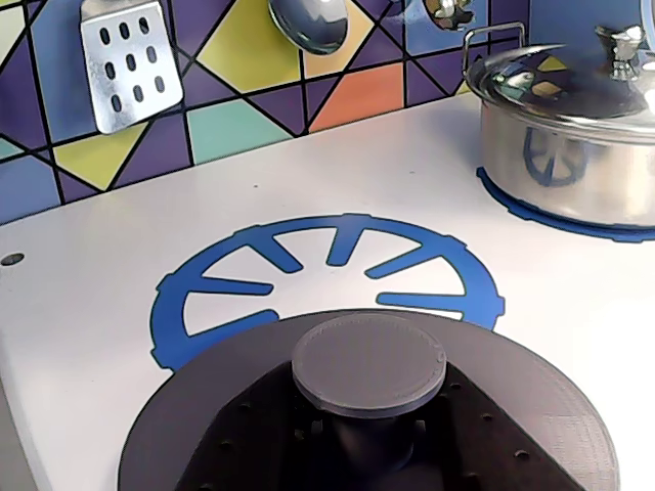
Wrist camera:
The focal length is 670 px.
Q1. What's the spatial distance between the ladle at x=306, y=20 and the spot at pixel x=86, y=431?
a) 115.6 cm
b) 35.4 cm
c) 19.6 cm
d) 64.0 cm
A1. c)

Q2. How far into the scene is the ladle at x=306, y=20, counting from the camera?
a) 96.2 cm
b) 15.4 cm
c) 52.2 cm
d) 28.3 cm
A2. d)

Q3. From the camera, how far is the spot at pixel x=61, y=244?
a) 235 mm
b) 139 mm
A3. a)

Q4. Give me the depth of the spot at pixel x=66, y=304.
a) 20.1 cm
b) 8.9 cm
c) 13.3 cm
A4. a)

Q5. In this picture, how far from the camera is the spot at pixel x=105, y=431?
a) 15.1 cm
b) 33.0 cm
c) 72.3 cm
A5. a)

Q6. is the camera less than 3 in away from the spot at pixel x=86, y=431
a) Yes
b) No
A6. b)

